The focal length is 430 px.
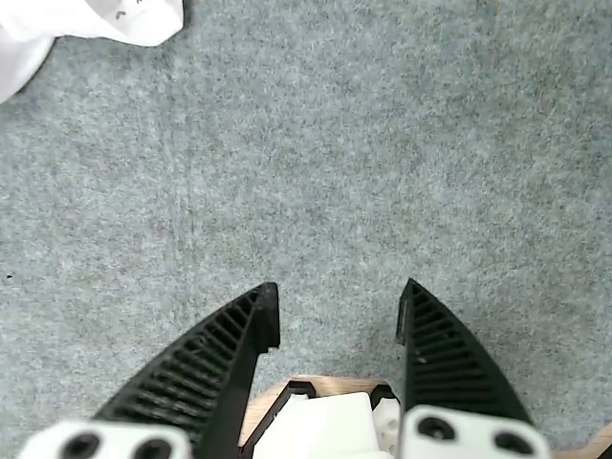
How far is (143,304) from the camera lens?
25.7cm

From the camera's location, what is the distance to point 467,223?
236 mm

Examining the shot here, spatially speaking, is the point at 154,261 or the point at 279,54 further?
the point at 154,261

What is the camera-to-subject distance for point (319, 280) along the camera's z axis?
24.8cm

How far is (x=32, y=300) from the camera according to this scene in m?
0.260

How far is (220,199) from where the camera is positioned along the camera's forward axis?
0.781 feet

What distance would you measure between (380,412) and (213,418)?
0.201 metres

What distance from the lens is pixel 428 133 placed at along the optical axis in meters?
0.225

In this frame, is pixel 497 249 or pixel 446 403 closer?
pixel 446 403

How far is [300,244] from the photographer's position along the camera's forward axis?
0.797 ft

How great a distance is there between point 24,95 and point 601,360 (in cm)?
35.4

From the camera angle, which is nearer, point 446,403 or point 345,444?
point 446,403

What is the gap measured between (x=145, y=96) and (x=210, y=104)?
0.034 metres

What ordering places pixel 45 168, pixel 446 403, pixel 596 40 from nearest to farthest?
pixel 446 403, pixel 596 40, pixel 45 168

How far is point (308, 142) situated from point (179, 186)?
74 mm

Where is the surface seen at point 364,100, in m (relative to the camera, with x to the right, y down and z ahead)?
(0.035, -0.064, 0.222)

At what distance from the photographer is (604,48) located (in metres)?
0.211

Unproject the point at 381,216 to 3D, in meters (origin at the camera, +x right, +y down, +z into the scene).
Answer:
(0.047, -0.005, 0.237)

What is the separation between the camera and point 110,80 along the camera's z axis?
0.225 metres

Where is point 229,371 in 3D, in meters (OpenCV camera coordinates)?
(-0.015, 0.032, 0.096)

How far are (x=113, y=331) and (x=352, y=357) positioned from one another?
5.68 inches

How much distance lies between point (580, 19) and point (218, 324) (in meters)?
0.222

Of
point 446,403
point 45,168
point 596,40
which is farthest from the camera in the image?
point 45,168
